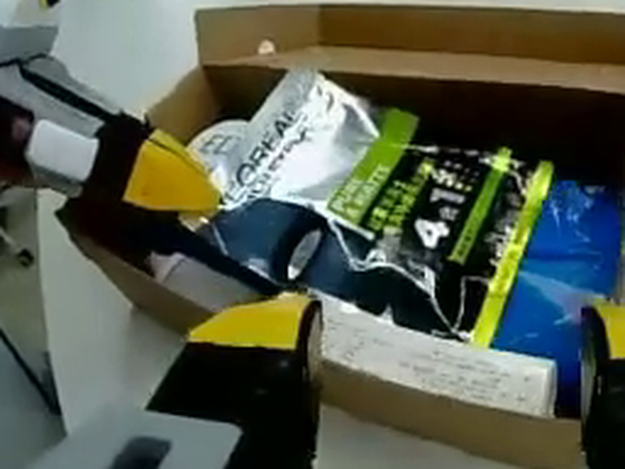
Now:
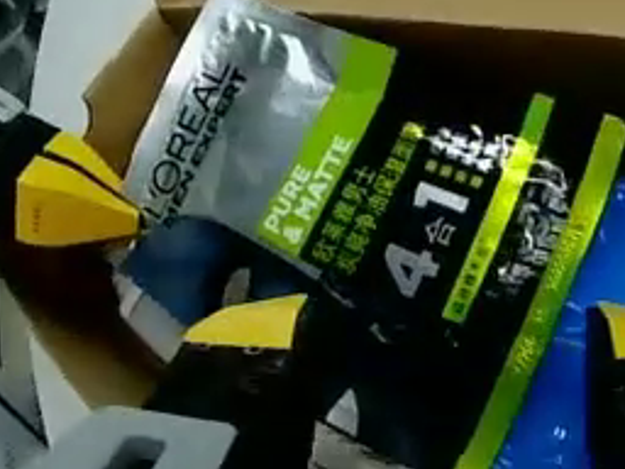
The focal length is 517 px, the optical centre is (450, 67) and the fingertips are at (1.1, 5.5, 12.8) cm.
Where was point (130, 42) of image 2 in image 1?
[180, 85]
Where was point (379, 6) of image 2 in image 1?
[371, 67]
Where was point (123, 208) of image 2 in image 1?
[211, 191]
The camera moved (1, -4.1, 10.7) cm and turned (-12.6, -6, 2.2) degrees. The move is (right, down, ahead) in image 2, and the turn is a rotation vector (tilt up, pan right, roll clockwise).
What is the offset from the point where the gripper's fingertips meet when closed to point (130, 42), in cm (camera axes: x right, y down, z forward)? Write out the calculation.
Same point in image 1: (180, 85)
Lens distortion: too large to triangulate
Depth by eye ≈ 21.9 cm
Right of the camera ≈ -15.8 cm
Down from the camera ≈ -1.2 cm
Offset = (right, down, depth) - fingertips = (-15.8, -1.2, 21.9) - (1.1, 5.5, 12.8) = (-16.9, -6.7, 9.1) cm
Between the fingers? no
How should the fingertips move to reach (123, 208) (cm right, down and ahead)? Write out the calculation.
Same point in image 1: (211, 191)
Lens distortion: too large to triangulate
Depth by eye ≈ 15.3 cm
Right of the camera ≈ -11.7 cm
Down from the camera ≈ 5.0 cm
Offset = (right, down, depth) - fingertips = (-11.7, 5.0, 15.3) - (1.1, 5.5, 12.8) = (-12.8, -0.5, 2.5) cm
Between the fingers? no
